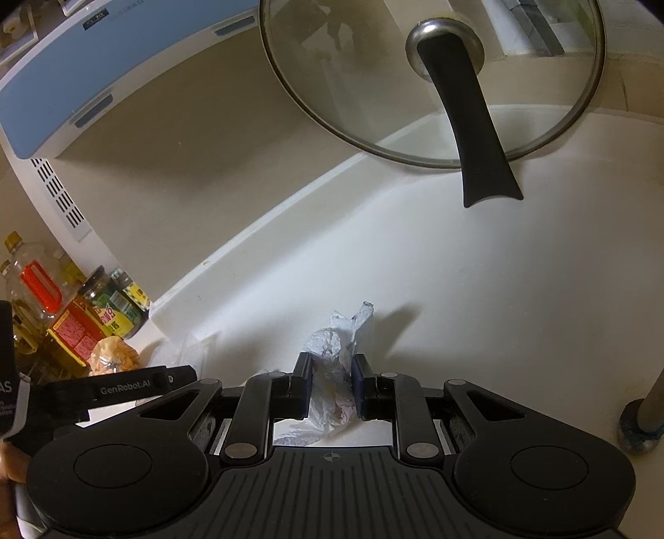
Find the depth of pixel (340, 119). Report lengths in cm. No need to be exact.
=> The depth is 33 cm.
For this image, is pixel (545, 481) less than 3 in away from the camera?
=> yes
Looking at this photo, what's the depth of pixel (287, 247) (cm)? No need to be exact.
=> It's roughly 35 cm from the lens.
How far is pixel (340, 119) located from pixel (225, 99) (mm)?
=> My estimate is 138 mm.
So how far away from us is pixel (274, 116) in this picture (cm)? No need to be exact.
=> Roughly 30 cm.
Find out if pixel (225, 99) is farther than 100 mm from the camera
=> yes
